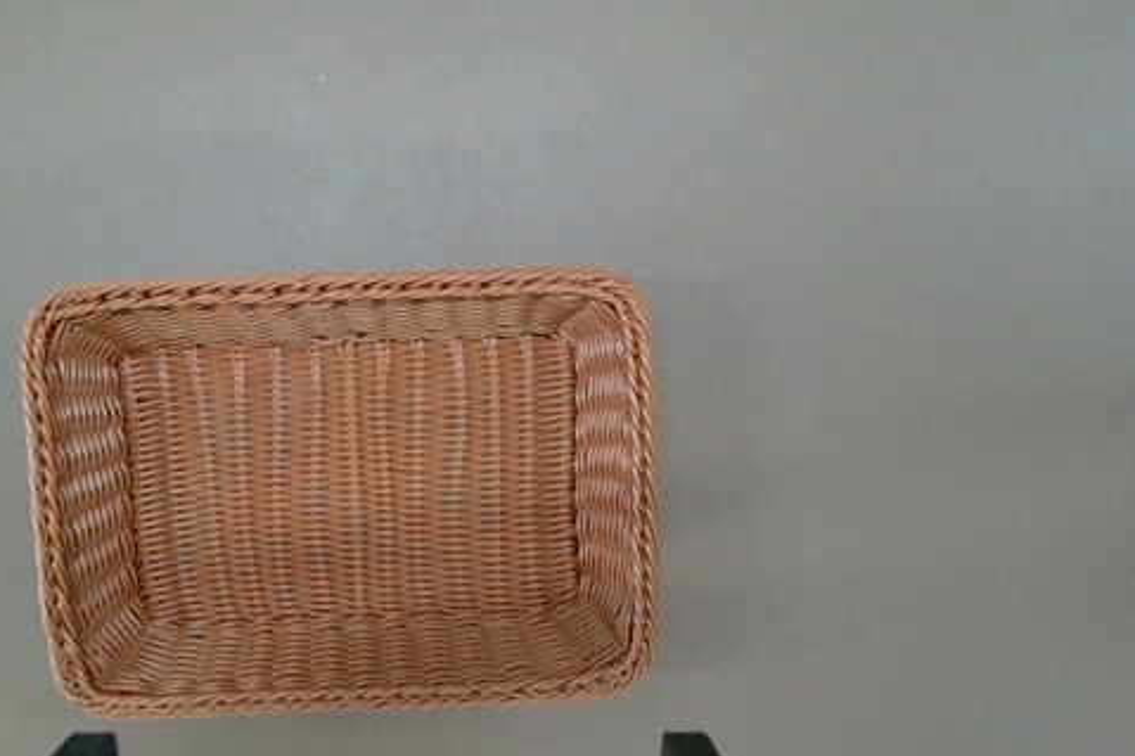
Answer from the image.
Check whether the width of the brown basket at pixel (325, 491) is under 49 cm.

yes

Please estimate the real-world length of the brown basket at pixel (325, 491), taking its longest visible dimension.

33.8 cm

